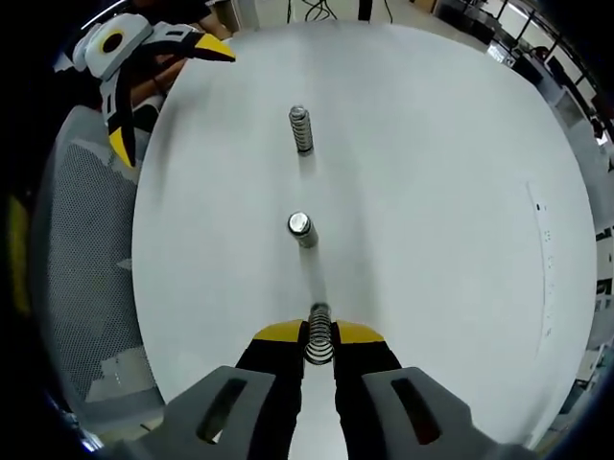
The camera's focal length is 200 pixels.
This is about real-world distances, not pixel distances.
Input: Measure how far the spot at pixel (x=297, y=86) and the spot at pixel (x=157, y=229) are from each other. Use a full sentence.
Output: In the real scene, the spot at pixel (x=297, y=86) and the spot at pixel (x=157, y=229) are separated by 25 centimeters, point to point.
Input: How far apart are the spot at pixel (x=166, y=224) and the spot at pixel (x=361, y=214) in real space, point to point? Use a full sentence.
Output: The distance from the spot at pixel (x=166, y=224) to the spot at pixel (x=361, y=214) is 21 centimeters.
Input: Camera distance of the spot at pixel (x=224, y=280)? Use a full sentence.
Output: The distance from the camera to the spot at pixel (x=224, y=280) is 17 centimeters.
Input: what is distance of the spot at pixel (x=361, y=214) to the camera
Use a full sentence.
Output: The spot at pixel (x=361, y=214) lies at roughly 18 centimeters from the camera.
